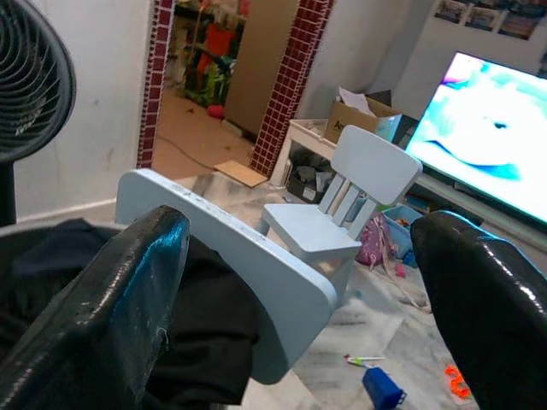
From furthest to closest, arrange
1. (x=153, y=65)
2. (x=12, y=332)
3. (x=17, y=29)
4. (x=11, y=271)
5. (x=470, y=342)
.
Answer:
1. (x=153, y=65)
2. (x=17, y=29)
3. (x=11, y=271)
4. (x=12, y=332)
5. (x=470, y=342)

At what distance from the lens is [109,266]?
65 mm

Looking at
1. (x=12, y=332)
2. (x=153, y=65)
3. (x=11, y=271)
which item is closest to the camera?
(x=12, y=332)

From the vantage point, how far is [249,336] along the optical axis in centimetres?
38.7

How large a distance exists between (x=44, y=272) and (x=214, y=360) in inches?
8.74

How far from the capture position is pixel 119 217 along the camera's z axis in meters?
0.578

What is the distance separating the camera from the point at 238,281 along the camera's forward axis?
438mm

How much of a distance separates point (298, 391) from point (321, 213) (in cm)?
67.6

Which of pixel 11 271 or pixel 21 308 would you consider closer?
pixel 21 308

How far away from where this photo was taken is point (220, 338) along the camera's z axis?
14.65 inches

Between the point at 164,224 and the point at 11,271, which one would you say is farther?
the point at 11,271

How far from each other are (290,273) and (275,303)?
0.167 feet

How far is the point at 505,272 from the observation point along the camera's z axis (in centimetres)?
6.6

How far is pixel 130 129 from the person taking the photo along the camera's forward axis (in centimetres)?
131.2

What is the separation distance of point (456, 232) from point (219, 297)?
14.52 inches

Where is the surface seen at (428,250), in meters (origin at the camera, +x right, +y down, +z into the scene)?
(0.041, 0.013, 0.092)

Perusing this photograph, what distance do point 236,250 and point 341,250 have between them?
0.836 meters

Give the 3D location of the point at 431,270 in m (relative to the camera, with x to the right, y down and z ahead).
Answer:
(0.042, 0.019, 0.091)

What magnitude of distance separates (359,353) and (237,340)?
3.346 ft

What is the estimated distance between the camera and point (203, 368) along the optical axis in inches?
13.26

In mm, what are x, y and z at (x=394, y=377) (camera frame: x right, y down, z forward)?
(420, 626, 1200)

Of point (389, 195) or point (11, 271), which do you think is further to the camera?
point (389, 195)

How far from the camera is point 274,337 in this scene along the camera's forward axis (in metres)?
0.478
